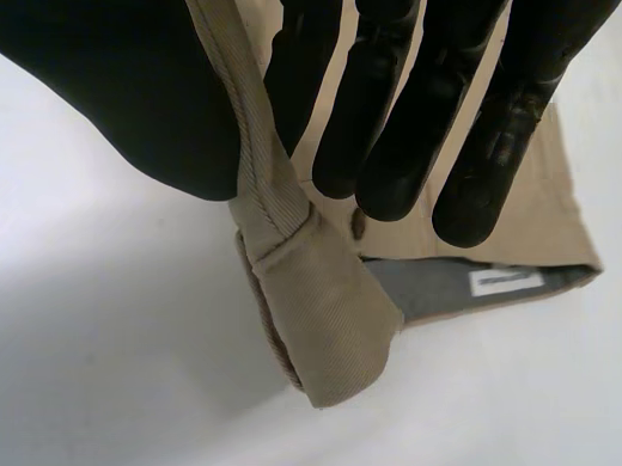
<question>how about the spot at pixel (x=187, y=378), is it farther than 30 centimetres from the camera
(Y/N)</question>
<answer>N</answer>
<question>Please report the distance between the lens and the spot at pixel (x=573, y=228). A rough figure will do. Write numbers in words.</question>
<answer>forty-one centimetres</answer>
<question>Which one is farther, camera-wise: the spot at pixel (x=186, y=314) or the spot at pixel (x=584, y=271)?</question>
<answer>the spot at pixel (x=584, y=271)</answer>
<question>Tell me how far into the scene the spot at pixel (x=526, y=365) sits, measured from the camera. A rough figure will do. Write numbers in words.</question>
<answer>thirty-four centimetres</answer>
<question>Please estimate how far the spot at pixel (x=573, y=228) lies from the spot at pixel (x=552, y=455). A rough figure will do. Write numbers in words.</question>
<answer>nineteen centimetres</answer>
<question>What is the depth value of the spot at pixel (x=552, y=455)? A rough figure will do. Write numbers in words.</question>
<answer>thirty-two centimetres</answer>
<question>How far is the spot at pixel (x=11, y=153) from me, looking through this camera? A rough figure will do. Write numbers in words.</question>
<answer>twenty-three centimetres</answer>
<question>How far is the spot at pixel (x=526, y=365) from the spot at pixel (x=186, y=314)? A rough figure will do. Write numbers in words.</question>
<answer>twenty-five centimetres</answer>
